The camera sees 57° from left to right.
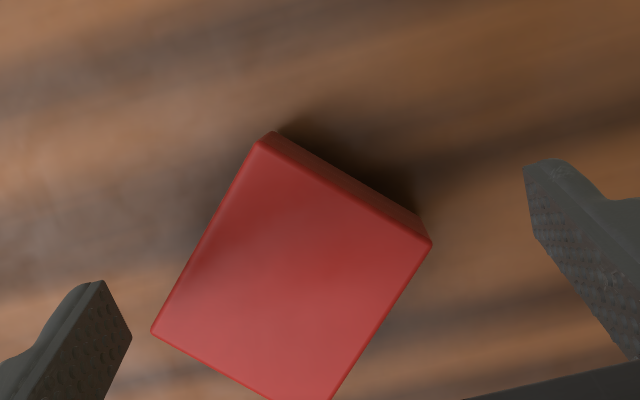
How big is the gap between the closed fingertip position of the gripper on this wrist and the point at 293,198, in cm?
2.2

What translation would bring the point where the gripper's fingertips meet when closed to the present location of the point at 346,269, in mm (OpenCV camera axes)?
(9, 6, 19)

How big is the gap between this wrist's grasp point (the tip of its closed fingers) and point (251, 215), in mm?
27

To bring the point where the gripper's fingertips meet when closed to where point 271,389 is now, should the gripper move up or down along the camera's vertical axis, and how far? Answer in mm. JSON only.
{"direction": "down", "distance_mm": 44}

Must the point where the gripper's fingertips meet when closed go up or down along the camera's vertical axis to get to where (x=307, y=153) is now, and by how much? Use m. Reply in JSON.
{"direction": "up", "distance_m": 0.030}

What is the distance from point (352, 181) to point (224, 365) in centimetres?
7.0

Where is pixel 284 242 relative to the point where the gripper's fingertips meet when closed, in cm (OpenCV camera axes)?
(-0.9, -0.2, 1.8)

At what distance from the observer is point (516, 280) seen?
0.206m

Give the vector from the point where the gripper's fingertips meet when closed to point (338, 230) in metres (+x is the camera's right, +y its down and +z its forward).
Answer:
(0.007, -0.006, 0.016)

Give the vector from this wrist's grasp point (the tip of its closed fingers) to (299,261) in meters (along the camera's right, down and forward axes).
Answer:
(-0.005, 0.003, 0.019)

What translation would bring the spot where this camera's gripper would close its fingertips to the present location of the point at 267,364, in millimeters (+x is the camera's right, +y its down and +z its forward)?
(-15, 36, 26)

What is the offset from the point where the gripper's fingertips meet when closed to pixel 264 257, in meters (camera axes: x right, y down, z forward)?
(-0.015, 0.002, 0.019)

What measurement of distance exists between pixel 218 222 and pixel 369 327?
0.055 m

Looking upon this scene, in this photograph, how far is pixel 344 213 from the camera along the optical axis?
0.560 feet

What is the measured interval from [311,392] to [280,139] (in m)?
0.079

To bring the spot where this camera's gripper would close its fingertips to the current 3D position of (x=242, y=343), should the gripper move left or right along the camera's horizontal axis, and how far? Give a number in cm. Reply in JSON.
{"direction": "left", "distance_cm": 2.2}

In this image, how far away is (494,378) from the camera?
0.214 m

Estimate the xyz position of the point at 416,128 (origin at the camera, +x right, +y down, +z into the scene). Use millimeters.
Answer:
(32, -24, 196)

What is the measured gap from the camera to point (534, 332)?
8.24 inches

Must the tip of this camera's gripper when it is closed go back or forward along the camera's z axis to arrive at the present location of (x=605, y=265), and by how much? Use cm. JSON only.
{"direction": "back", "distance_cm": 5.1}
